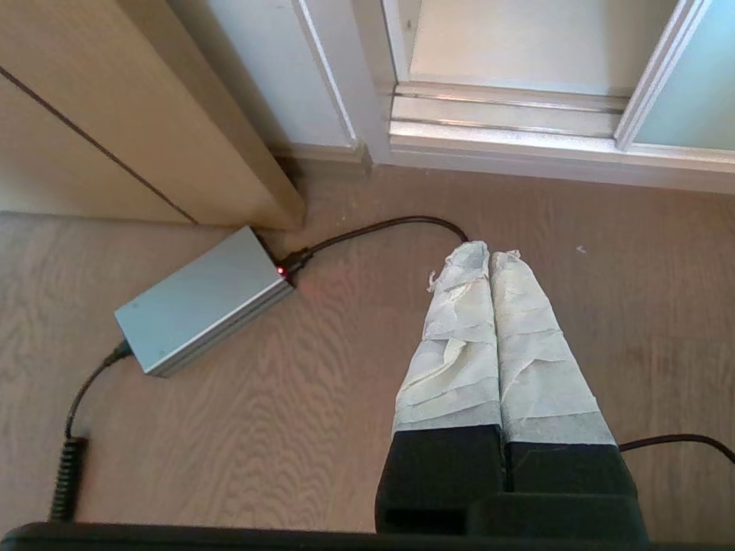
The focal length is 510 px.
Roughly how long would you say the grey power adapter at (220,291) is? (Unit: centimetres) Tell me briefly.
21 cm end to end.
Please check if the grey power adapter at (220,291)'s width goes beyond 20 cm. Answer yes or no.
No
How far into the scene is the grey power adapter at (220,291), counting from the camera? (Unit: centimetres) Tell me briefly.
Roughly 67 cm.
